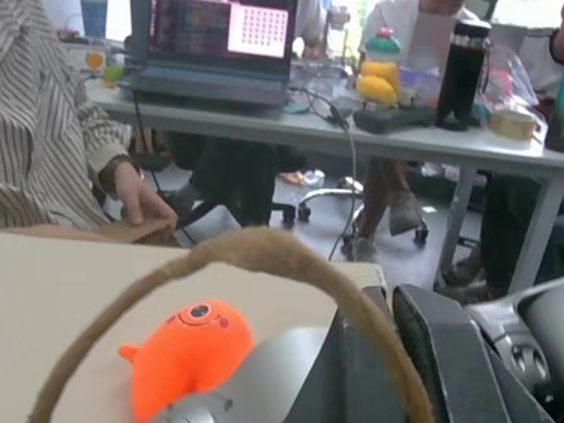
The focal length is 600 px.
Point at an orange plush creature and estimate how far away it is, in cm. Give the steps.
Location: (197, 348)
Edge pixels: (132, 383), (246, 323)
Span in pixels = sqrt((246 - 132)**2 + (383 - 323)**2) = 129 px
Actual span ~ 9.3 cm
Distance from the camera = focal length * actual span / span in pixels = 600 * 9.3 / 129 = 43.3 cm
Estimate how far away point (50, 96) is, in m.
0.984
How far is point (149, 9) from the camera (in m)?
1.367
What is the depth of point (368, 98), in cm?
141.3
